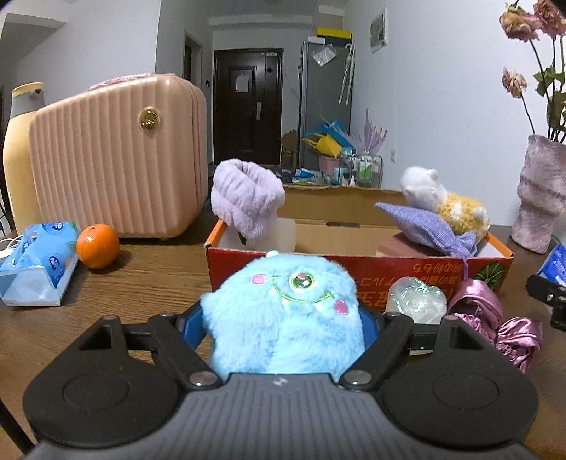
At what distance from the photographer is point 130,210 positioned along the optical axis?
1.080 ft

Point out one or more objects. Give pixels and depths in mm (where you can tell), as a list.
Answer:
- red cardboard box [377, 272]: 217 mm
- lilac fuzzy band [248, 198]
- pink satin scrunchie [495, 318]: 160 mm
- fluffy blue one-eyed plush toy [283, 311]: 115 mm
- purple knit pouch [428, 226]: 265 mm
- iridescent pouch [416, 301]: 181 mm

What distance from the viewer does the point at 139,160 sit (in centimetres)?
30.0

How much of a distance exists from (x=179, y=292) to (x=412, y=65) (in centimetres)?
169.0

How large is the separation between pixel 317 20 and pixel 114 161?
3832mm

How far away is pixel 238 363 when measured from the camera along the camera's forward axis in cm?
9.8

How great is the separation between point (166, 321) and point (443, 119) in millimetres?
1371

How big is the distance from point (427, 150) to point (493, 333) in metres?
1.301

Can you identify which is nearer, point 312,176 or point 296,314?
point 296,314

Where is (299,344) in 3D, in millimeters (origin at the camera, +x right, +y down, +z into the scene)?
(7, 44, 102)

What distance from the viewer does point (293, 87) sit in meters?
3.967

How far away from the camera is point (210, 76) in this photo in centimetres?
374.2

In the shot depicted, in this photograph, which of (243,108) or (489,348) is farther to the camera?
(243,108)

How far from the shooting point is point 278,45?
11.775 ft

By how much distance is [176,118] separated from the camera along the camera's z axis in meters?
0.286

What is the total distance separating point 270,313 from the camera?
0.114 meters

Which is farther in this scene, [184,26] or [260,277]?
[184,26]

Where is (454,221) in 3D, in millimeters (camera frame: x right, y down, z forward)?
(211, -18, 274)
